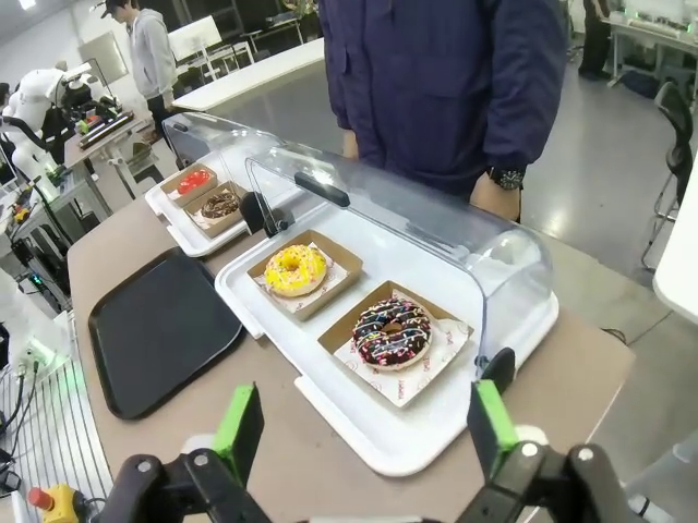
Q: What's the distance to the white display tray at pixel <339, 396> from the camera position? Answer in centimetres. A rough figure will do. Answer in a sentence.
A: From where the picture was taken, the white display tray at pixel <339, 396> is about 45 cm away.
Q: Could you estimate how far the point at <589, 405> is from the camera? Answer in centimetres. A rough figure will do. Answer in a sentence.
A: The camera is separated from the point at <589, 405> by 34 cm.
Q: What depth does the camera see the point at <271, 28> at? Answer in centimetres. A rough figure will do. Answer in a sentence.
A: From the viewpoint of this photo, the point at <271, 28> is 399 cm away.
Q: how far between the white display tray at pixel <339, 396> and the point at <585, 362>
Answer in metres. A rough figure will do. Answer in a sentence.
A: Between the white display tray at pixel <339, 396> and the point at <585, 362>, the distance is 0.28 m.
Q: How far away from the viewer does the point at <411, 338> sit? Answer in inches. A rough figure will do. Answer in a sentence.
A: The point at <411, 338> appears at a camera distance of 17 in.
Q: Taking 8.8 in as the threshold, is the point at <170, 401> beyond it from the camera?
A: Yes.
